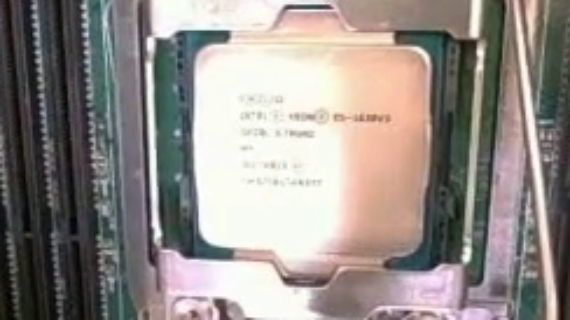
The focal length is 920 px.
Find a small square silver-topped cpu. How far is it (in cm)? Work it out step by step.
Position in the image: (311, 134)
Edge pixels: (195, 149), (431, 149)
Size in pixels = 431 − 195 = 236 px
True size ≈ 4.3 cm
Distance = focal length × true size / size in pixels = 920 × 4.3 / 236 = 16.8 cm
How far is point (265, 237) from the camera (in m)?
0.176
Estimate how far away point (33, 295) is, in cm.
19.8
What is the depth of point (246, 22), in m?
0.162
